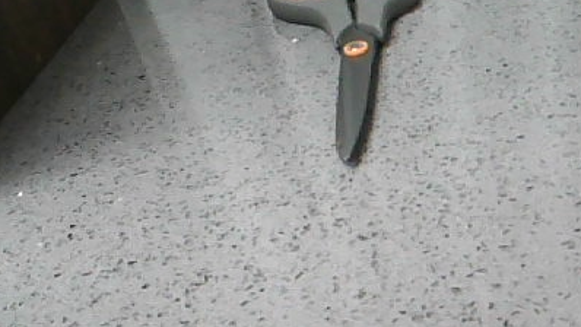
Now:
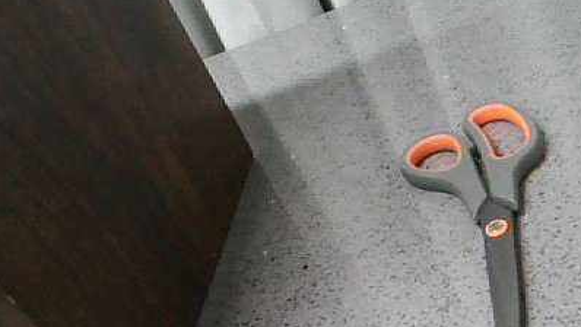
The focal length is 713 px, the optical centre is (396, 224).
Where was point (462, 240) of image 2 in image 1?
[318, 63]
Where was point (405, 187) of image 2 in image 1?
[269, 19]
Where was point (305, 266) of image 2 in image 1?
[142, 76]
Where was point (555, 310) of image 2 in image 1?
[402, 121]
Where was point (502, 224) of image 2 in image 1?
[363, 44]
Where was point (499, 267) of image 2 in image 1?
[351, 83]
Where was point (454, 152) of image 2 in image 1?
out of view
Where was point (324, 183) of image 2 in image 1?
[182, 11]
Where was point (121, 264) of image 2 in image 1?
out of view
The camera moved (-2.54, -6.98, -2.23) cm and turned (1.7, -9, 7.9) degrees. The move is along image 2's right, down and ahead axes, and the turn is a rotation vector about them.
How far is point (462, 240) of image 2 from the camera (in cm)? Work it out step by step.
Match in image 1: (318, 63)
Lens distortion: small
Without the rotation = (318, 63) rotated by (-1.7, 9, -7.9) degrees = (410, 91)
Shift in y = 91 - 240 = -149 px
Pixels from centre = 91 - 224 = -133 px
Depth = (focal length * move down - pixels from centre * move ahead) / shift = (713 * (-6.98) - (-133) * (-2.23)) / (-149) = (-4976.74 - 296.59) / (-149) = -5273.33 / (-149) = 35.4 cm
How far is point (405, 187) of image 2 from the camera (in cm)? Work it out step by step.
Match in image 1: (269, 19)
Lens distortion: small
Without the rotation = (269, 19) rotated by (-1.7, 9, -7.9) degrees = (358, 56)
Shift in y = 56 - 187 = -131 px
Pixels from centre = 56 - 224 = -168 px
Depth = (focal length * move down - pixels from centre * move ahead) / shift = (713 * (-6.98) - (-168) * (-2.23)) / (-131) = (-4976.74 - 374.64) / (-131) = -5351.38 / (-131) = 40.9 cm
